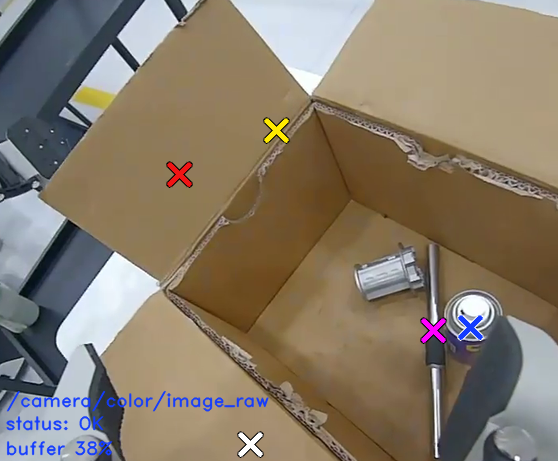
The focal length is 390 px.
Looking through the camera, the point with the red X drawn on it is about 37 cm away.
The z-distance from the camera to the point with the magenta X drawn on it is 38 cm.
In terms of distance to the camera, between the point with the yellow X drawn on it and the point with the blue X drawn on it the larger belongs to the point with the yellow X drawn on it.
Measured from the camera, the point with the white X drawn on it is 25 cm away.
